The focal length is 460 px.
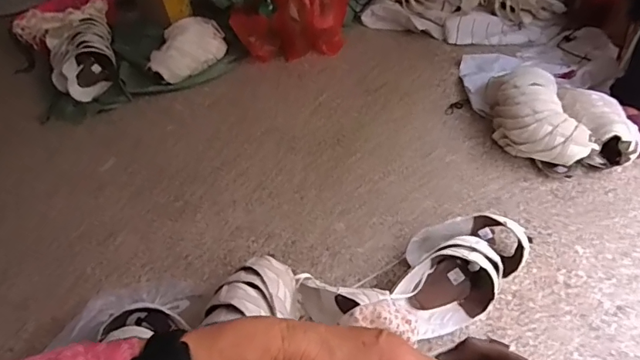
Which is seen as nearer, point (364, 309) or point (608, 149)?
point (364, 309)

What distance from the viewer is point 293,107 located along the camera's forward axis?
1.434 metres

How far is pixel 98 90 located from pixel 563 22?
5.590 feet

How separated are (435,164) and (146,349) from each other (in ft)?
3.390

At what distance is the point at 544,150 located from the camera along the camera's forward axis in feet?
3.498

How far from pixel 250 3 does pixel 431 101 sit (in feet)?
2.354

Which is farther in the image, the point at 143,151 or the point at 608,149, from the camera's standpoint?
the point at 143,151

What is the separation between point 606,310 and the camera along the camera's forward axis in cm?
86.0

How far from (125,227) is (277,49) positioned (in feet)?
2.757

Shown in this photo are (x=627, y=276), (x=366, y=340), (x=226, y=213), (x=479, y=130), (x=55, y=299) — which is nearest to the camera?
(x=366, y=340)

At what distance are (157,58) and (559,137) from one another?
1.197 meters

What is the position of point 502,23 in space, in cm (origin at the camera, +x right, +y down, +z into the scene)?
(66.7, -57.1, 165.4)

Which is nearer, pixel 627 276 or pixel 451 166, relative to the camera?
pixel 627 276

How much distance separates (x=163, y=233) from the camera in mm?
1114

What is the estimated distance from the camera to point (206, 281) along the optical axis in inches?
40.45

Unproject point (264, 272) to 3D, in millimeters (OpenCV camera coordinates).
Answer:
(-102, 172, 865)

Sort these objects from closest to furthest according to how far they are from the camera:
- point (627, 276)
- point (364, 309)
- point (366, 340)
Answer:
point (366, 340) < point (364, 309) < point (627, 276)

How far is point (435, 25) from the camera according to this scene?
1675mm

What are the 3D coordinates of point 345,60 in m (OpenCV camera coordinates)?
(0.092, -0.418, 1.618)

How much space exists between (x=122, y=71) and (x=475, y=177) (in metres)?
1.169

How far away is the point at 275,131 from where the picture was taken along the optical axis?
1364mm

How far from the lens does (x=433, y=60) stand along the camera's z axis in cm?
158.2

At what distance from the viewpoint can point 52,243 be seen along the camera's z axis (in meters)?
1.080
